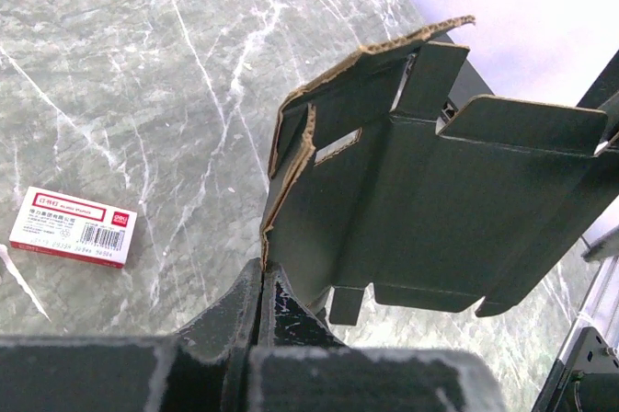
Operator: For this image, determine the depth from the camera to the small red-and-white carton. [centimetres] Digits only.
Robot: 25.5
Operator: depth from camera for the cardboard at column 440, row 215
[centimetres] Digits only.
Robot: 21.4
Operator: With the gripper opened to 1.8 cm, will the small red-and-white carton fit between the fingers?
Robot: No
